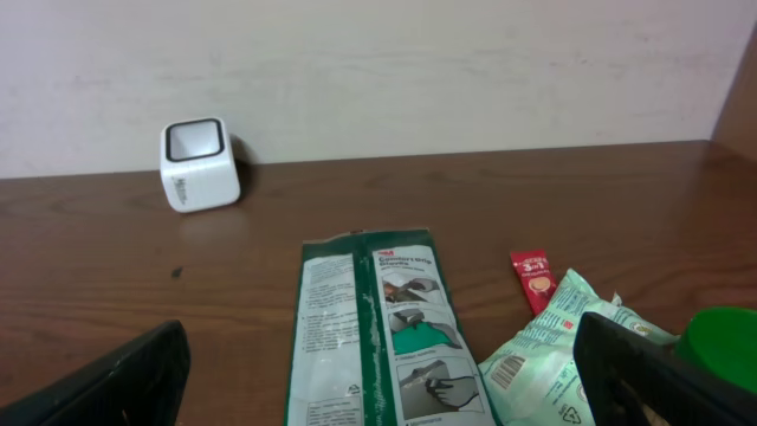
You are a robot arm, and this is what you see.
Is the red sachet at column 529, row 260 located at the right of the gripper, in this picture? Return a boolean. True
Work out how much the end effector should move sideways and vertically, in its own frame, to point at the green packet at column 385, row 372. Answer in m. It's 0.006 m right and 0.134 m down.
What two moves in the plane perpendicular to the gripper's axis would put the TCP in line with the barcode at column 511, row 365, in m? The alignment correction needed for the barcode at column 511, row 365 in the gripper's own frame is 0.092 m right and 0.133 m down.
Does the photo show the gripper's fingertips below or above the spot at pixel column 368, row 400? The gripper's fingertips appear above the spot at pixel column 368, row 400 in the photo.
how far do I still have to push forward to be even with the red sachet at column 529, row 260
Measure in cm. Approx. 24.0 cm.
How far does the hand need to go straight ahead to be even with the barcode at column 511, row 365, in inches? Approx. 4.8 in.
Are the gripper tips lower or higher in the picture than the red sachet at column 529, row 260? In the picture, the gripper tips appear lower than the red sachet at column 529, row 260.
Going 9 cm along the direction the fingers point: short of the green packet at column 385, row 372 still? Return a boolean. True
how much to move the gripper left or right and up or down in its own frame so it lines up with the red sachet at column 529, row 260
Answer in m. The gripper should go 0.144 m right and 0.122 m down.
